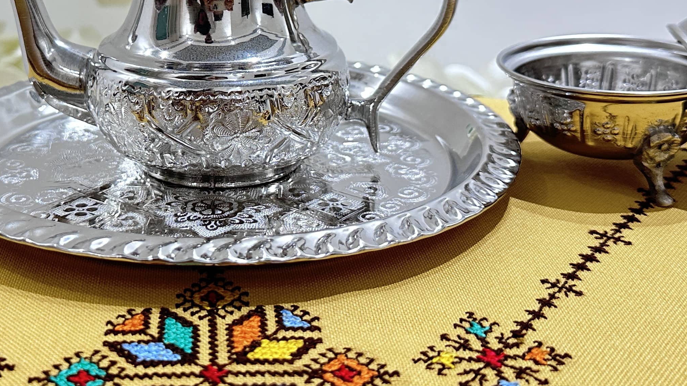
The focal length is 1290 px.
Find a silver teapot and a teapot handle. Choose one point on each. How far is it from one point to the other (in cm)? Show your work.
Silver teapot: at (213, 33), depth ≈ 58.1 cm
Teapot handle: at (425, 42), depth ≈ 59.6 cm
Offset in the image plane ≈ 9.8 cm
Depth offset = 59.6 − 58.1 = 1.5 cm
Total distance = √(offset in the image plane² + depth offset²) = √(9.8² + 1.5²) = 9.9 cm
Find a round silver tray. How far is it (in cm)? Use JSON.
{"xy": [218, 227], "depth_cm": 57.8}
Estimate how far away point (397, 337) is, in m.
0.504
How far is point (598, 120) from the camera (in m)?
0.615
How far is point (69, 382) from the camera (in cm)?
48.0
